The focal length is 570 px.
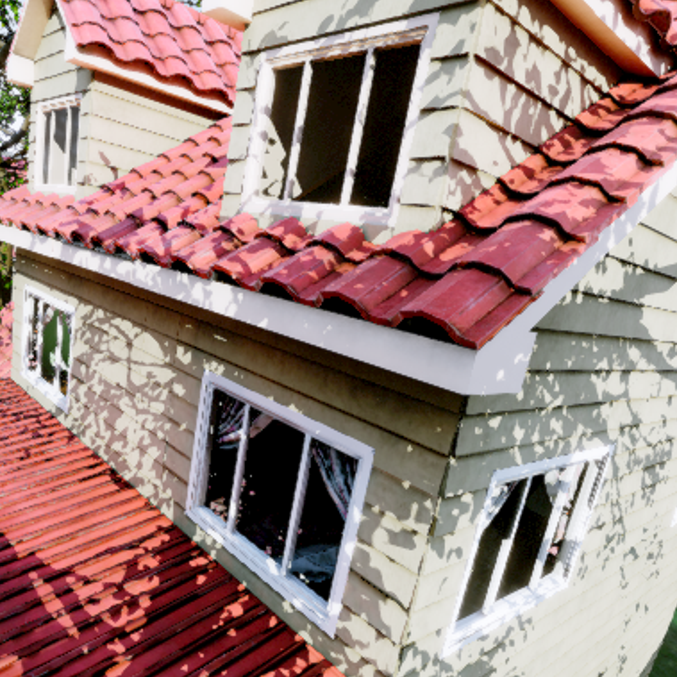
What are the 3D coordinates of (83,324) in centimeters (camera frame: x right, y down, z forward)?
(-312, -15, 680)

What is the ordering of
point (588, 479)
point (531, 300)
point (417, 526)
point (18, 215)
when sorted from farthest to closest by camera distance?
1. point (18, 215)
2. point (588, 479)
3. point (417, 526)
4. point (531, 300)

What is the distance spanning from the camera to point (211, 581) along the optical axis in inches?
174

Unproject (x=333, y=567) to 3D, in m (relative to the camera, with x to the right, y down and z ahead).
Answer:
(-0.05, 2.06, 4.89)

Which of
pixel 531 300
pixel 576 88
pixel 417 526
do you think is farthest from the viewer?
pixel 576 88

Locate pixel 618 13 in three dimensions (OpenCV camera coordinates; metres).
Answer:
(1.64, -1.88, 3.86)

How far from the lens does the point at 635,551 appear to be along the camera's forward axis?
256 inches

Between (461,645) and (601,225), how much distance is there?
9.46ft

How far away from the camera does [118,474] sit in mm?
6041

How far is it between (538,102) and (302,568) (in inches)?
149

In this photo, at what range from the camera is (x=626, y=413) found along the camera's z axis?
499cm

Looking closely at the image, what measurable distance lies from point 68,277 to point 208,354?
3.31m

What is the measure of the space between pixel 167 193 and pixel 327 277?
3.05 metres

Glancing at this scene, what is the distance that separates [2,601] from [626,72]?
603 centimetres

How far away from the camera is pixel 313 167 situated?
207 inches

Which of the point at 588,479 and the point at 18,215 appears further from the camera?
the point at 18,215

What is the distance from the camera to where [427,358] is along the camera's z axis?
8.92 feet

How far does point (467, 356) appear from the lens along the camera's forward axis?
8.45 feet

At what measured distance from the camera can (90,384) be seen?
6.61 metres

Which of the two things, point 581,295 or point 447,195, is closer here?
point 447,195

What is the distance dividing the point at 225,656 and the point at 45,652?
1282mm

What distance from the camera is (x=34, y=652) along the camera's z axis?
3598 millimetres
